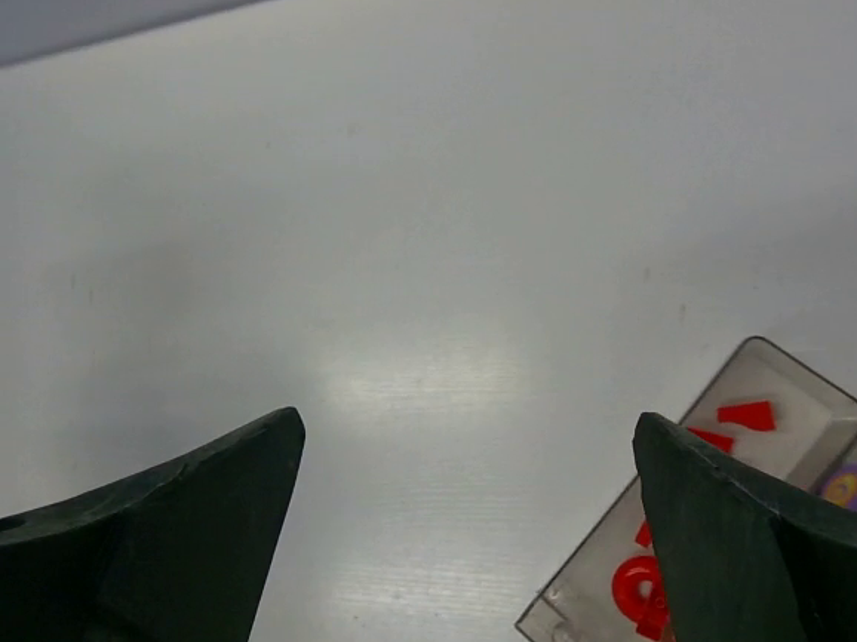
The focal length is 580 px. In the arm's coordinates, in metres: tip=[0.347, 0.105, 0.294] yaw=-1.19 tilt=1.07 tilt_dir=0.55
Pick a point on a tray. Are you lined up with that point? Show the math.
Tray: at (552, 621)
Where the gripper would land if lowered vertically: (595, 441)
Error right in the picture ≈ -0.032 m
Error up in the picture ≈ -0.125 m
Picture right, in the arm's axes = (cos(yaw), sin(yaw)) = (cos(-1.19), sin(-1.19)) = (0.372, -0.928)
Picture up, in the arm's axes = (-sin(yaw), cos(yaw)) = (0.928, 0.372)
Move = error right * picture right + error up * picture up = -0.032 * (0.372, -0.928) + (-0.125) * (0.928, 0.372) = (-0.128, -0.017) m
Target = tip + move = (0.347, 0.105) + (-0.128, -0.017) = (0.219, 0.088) m
Length of the move = sqrt((-0.128)^2 + (-0.017)^2) = 0.129 m
Lined up (within 0.02 m)? 0.129 >= 0.02, so no
